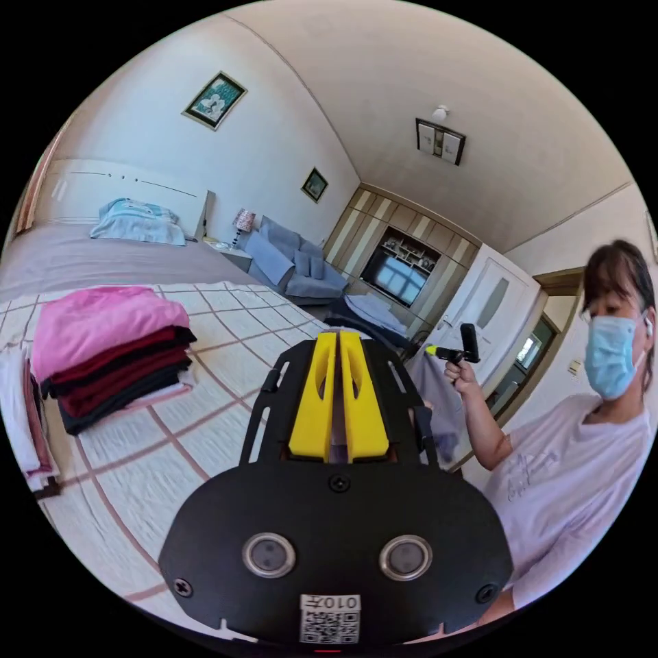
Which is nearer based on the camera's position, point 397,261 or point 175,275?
point 175,275

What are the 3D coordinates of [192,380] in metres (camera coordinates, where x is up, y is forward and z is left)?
(-0.110, 0.400, 0.346)

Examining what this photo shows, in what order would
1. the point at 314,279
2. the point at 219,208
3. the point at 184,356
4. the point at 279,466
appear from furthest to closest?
1. the point at 314,279
2. the point at 219,208
3. the point at 184,356
4. the point at 279,466

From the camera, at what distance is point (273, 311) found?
3.435 ft

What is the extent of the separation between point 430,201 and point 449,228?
0.755m

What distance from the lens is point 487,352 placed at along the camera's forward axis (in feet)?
6.506

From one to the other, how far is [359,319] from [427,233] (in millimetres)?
3997

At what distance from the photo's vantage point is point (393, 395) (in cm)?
8.0

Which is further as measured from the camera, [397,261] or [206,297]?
[397,261]

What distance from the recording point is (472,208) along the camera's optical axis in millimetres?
2538

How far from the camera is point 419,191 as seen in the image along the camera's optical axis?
3.042 meters

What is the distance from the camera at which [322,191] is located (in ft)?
10.134

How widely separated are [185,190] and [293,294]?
1.870m

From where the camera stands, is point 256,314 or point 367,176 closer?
point 256,314

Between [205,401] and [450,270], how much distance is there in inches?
178.83

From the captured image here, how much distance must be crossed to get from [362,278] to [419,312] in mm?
1481

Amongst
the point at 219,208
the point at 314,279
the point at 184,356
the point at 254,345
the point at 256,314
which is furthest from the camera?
the point at 314,279

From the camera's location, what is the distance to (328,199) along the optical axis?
337.1 cm

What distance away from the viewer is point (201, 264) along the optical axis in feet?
3.635

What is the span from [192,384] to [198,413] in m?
0.084

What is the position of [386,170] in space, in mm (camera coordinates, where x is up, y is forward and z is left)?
(3300, 2901, -1105)

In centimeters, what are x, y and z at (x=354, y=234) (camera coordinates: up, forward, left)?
(234.0, 406.3, -53.4)

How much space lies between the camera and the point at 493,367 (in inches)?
76.32
